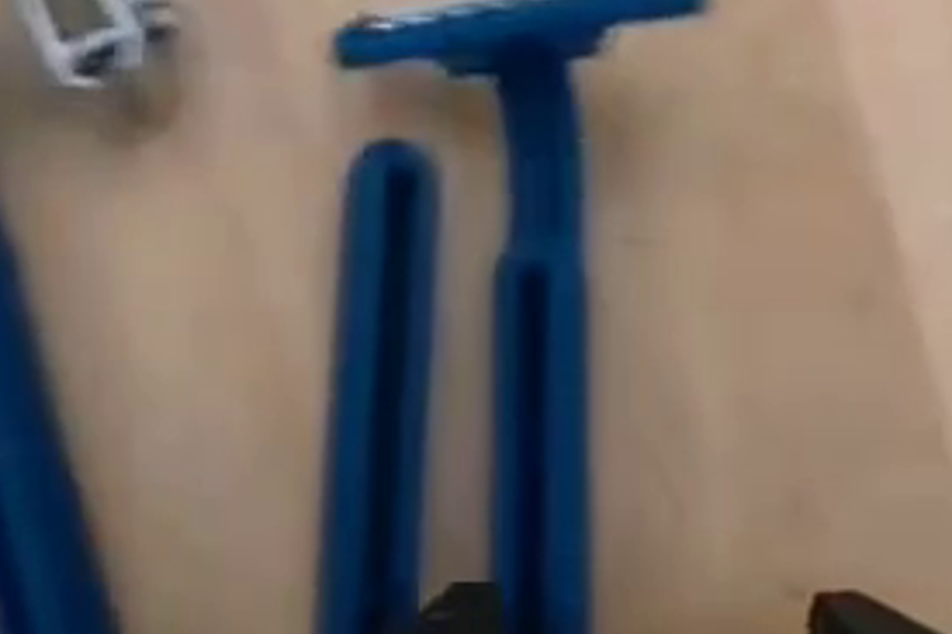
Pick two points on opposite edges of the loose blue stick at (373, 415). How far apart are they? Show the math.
True size ≈ 1.0 cm
Edges: (328, 413), (425, 419)
Size in pixels = sqrt((425 - 328)^2 + (419 - 413)^2) = 97 px
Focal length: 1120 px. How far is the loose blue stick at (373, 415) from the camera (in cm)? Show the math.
Distance = focal length * true size / size in pixels = 1120 * 1.0 / 97 = 11.5 cm
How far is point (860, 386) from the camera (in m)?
0.128
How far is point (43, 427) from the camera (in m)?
0.118
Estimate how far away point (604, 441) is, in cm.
12.5
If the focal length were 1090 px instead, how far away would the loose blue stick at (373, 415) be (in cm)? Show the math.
Distance = focal length * true size / size in pixels = 1090 * 1.0 / 97 = 11.2 cm
